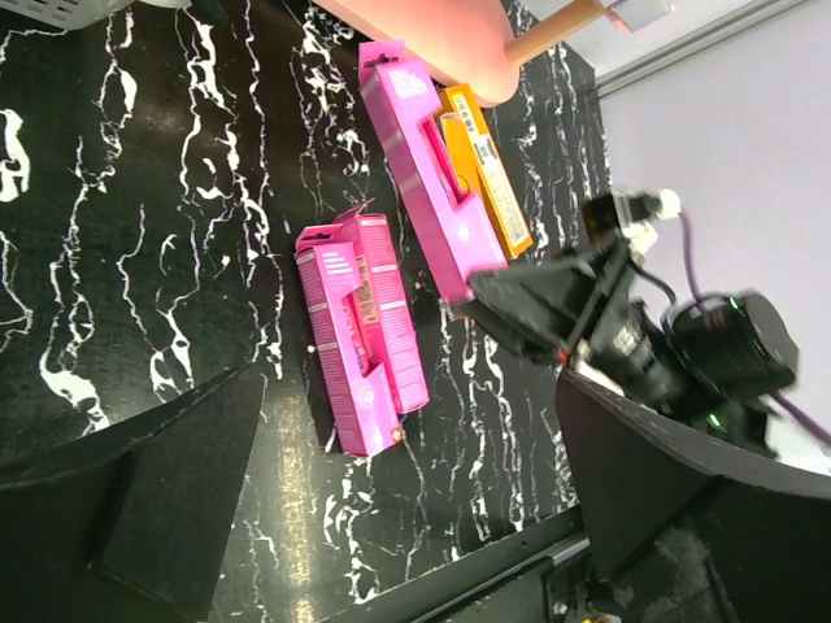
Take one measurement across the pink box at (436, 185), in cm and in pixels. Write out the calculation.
True size ~ 16.5 cm
Opposite edges: (380, 42), (471, 274)
Apparent size = sqrt((471 - 380)**2 + (274 - 42)**2) = 249 px
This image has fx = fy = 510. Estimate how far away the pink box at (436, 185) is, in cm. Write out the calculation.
Depth = focal length * true size / apparent size = 510 * 16.5 / 249 = 33.8 cm
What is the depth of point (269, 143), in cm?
39.0
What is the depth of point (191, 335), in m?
0.325
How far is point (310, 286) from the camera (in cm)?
37.7
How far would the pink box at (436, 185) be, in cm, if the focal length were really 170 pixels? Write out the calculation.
Depth = focal length * true size / apparent size = 170 * 16.5 / 249 = 11.3 cm
